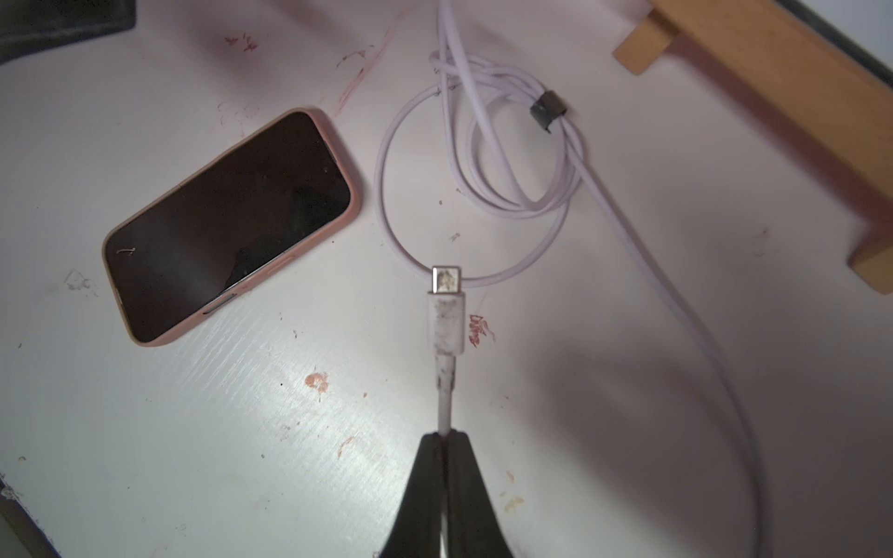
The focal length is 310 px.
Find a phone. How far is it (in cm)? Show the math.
Position in the image: (271, 198)
Opposite edges: (118, 300), (337, 154)
Size in the image = √((337 - 118)² + (300 - 154)²) = 263 px
Actual size ≈ 14.9 cm
Distance from the camera = focal length · actual size / size in the image = 310 · 14.9 / 263 = 17.6 cm
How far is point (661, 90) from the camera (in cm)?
18.1
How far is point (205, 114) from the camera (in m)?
0.205
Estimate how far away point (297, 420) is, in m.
0.172
